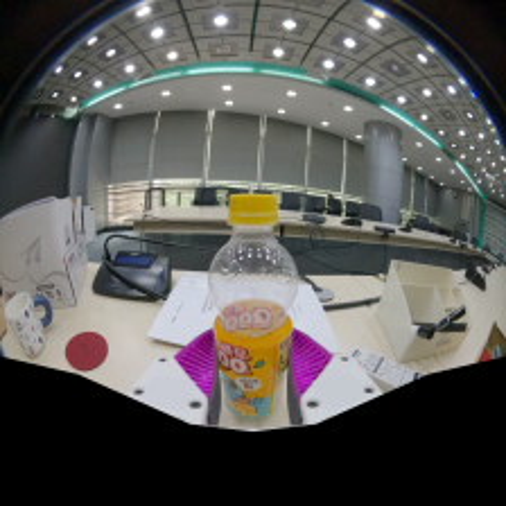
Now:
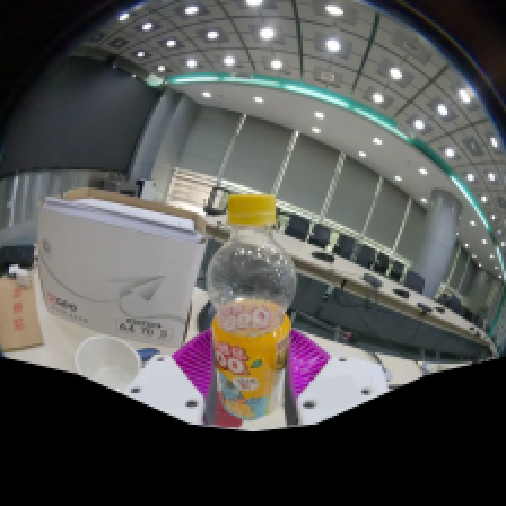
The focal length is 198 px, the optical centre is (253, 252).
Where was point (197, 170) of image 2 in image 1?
[128, 179]
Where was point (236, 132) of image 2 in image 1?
[153, 131]
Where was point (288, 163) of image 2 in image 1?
[210, 143]
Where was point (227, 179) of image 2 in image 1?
[157, 178]
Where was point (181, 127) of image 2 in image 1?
[103, 145]
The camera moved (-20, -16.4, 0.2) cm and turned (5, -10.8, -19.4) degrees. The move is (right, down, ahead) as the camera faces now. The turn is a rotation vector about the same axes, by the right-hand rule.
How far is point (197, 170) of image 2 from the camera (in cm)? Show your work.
Match in image 1: (128, 179)
Lens distortion: too large to triangulate
Depth by eye: about 464.2 cm
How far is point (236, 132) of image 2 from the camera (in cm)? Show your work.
Match in image 1: (153, 131)
Lens distortion: too large to triangulate
Depth by eye: about 435.3 cm
